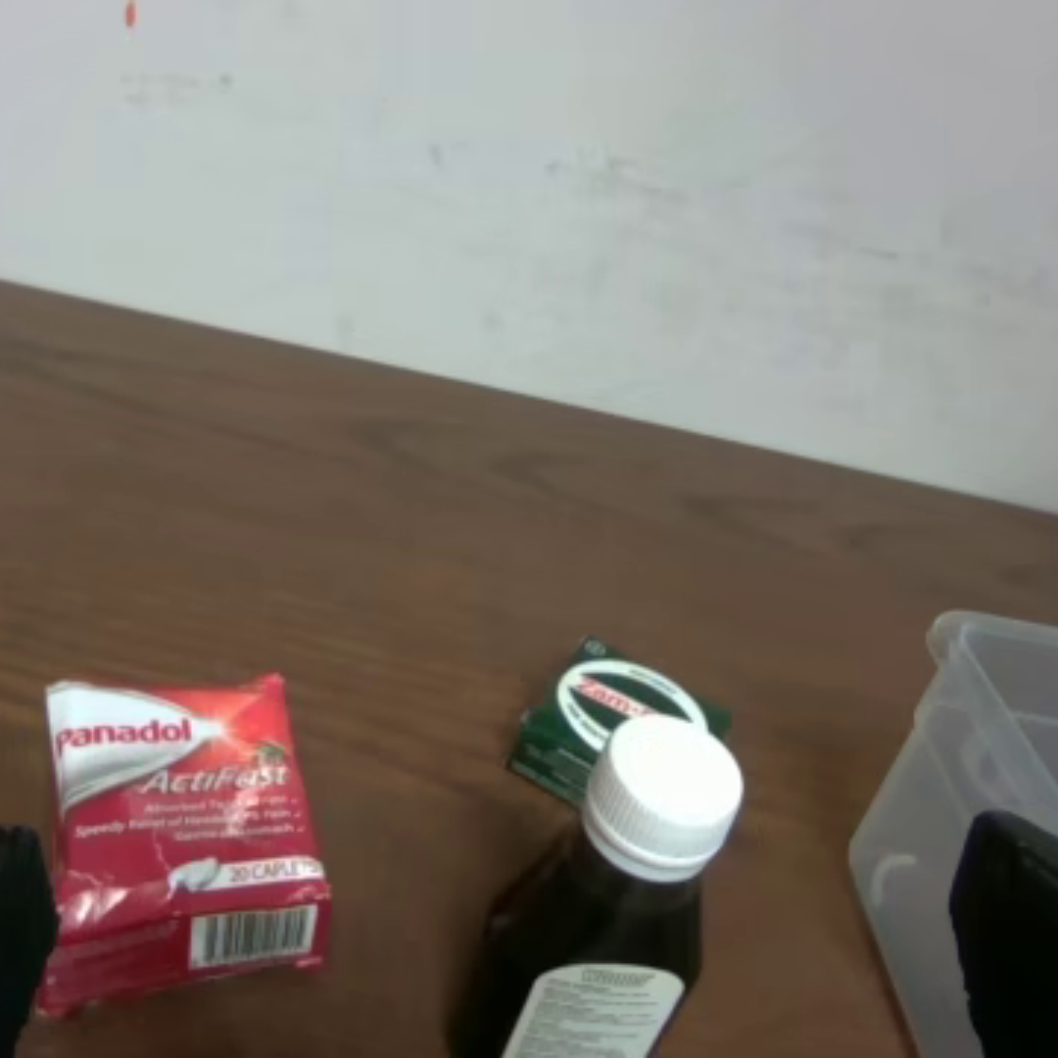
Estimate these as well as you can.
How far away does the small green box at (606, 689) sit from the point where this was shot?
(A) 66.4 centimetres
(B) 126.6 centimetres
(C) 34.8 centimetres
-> C
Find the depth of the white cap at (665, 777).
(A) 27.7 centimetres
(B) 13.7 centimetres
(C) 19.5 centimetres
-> C
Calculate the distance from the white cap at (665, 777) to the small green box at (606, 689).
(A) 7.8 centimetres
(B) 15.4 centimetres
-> B
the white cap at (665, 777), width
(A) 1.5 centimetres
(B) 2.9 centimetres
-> B
